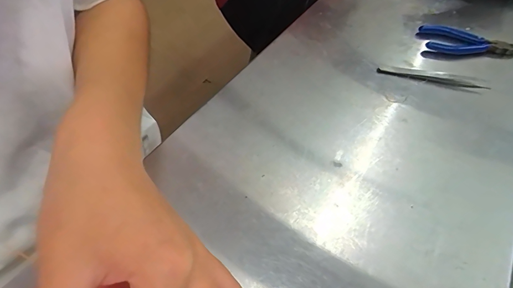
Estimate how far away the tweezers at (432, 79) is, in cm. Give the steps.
Opposite edges: (375, 70), (490, 89)
Physical span across the line of sight: about 13.9 cm
Span in pixels = sqrt((490 - 375)^2 + (89 - 70)^2) = 117 px
Focal length: about 340 px
Depth = focal length * physical span / span in pixels = 340 * 13.9 / 117 = 40.4 cm
